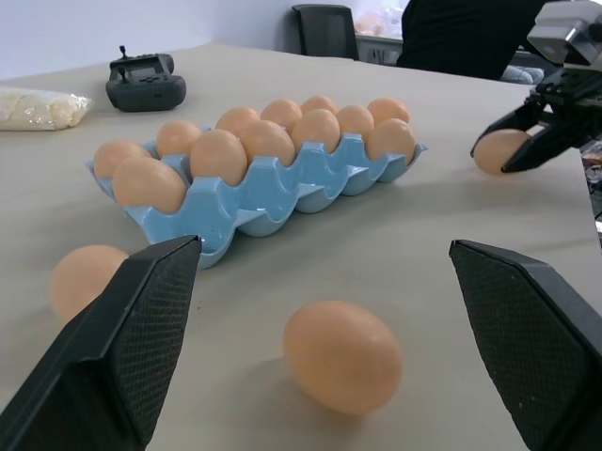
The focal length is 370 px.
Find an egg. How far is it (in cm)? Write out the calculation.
Location: (341, 352)
Edges: (291, 317), (393, 394)
Size in pixels = √((393 - 291)² + (394 - 317)²) = 128 px
Real size ≈ 4.7 cm
Depth = focal length × real size / size in pixels = 370 × 4.7 / 128 = 13.6 cm
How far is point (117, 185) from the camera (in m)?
0.218
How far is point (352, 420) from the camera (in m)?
0.143
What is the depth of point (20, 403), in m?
0.051
